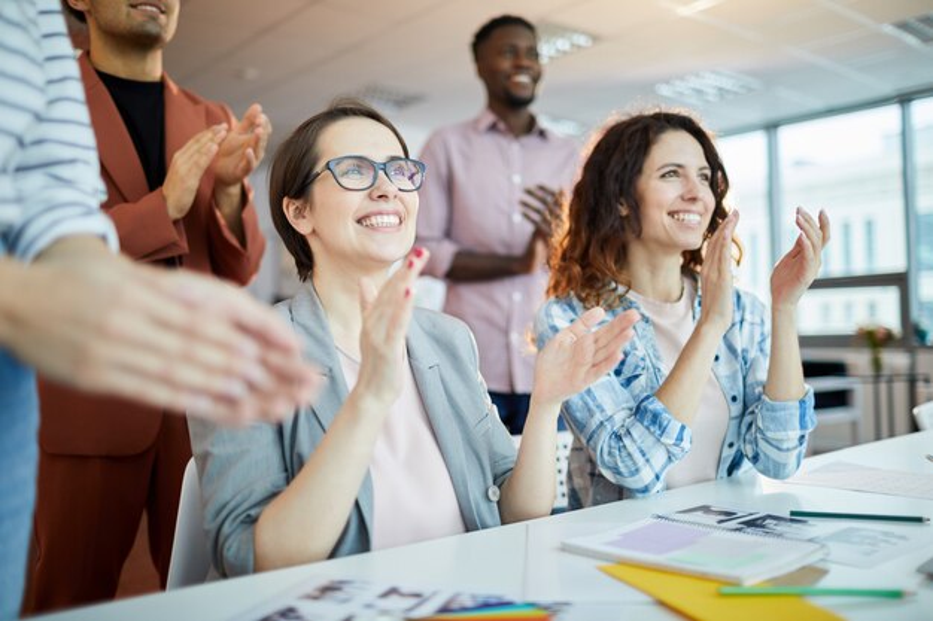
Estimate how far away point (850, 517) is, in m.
1.220
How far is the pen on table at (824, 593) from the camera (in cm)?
87.2
